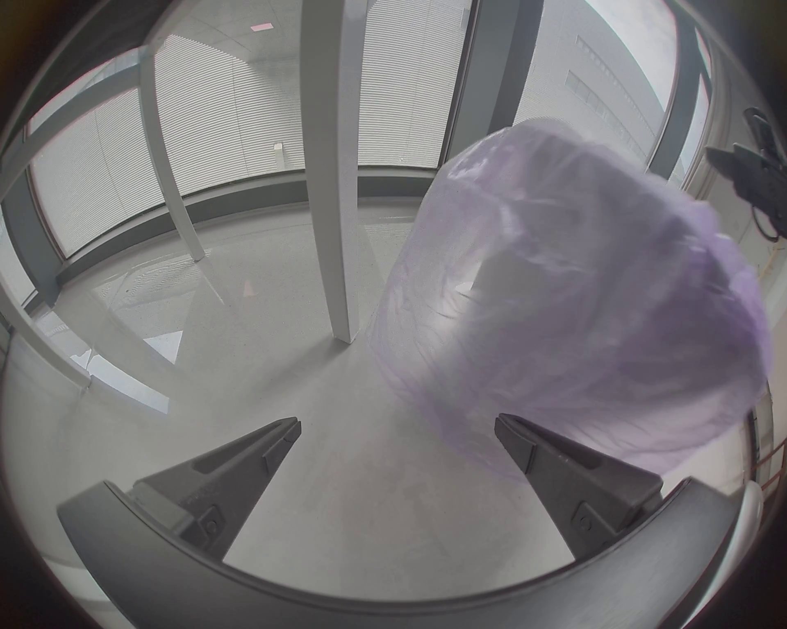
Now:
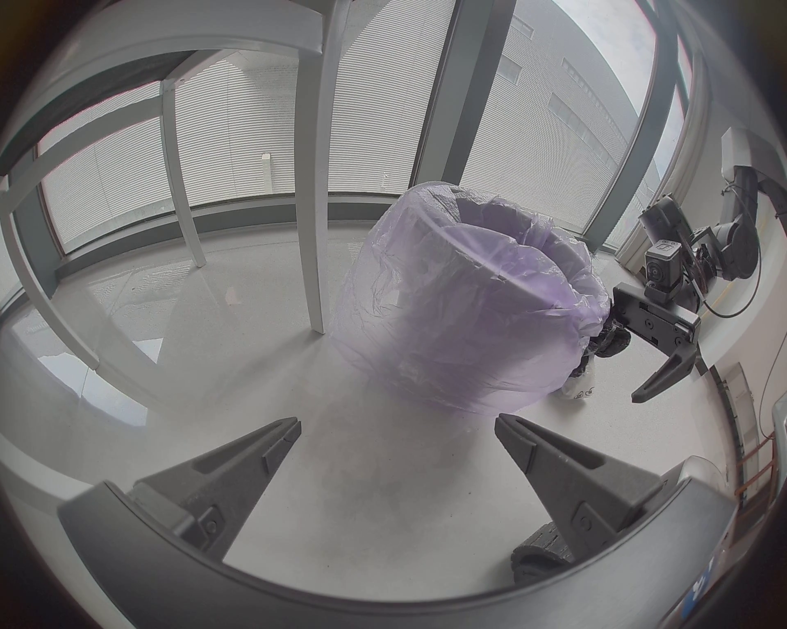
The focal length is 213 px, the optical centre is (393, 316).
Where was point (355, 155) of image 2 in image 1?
[374, 124]
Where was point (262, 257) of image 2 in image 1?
[269, 245]
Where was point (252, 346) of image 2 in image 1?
[257, 359]
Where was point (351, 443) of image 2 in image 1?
[394, 489]
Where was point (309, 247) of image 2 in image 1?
[327, 217]
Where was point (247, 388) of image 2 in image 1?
[252, 418]
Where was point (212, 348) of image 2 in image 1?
[208, 363]
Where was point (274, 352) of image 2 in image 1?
[286, 367]
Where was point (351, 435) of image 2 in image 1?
[393, 479]
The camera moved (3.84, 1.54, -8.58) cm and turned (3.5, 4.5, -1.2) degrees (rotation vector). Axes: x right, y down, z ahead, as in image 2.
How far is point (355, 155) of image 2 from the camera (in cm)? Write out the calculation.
In image 1: (374, 124)
Lens distortion: too large to triangulate
Depth ~ 53.0 cm
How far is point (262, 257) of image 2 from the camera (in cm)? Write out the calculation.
In image 1: (269, 245)
Lens distortion: too large to triangulate
Depth ~ 44.7 cm
